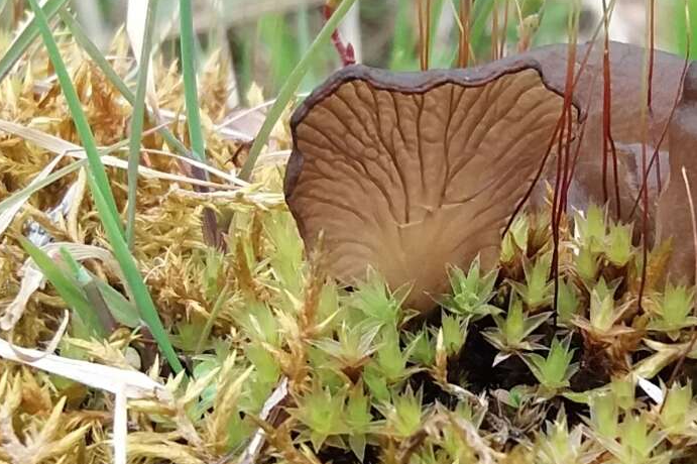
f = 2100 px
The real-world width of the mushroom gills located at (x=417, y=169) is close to sixteen millimetres.
